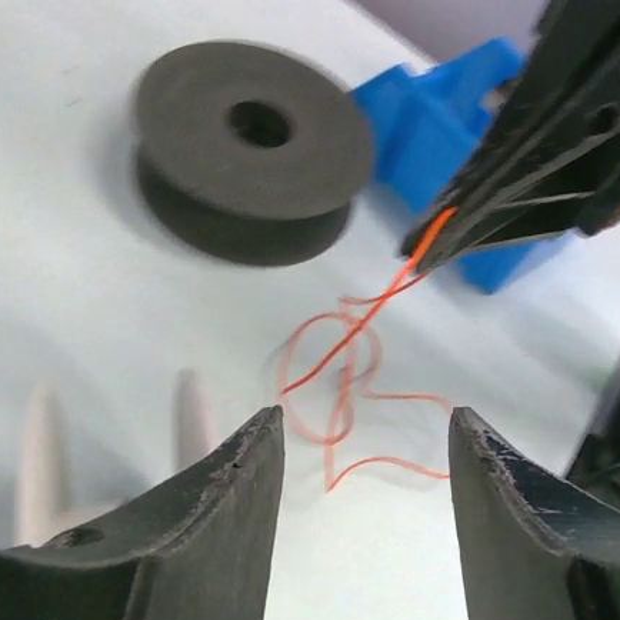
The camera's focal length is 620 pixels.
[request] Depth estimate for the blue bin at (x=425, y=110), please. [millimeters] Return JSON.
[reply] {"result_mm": 523}
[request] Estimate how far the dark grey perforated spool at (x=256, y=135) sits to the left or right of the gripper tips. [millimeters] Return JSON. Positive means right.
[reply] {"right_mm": -98}
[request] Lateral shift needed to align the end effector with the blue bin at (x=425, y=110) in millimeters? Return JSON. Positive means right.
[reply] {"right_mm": 47}
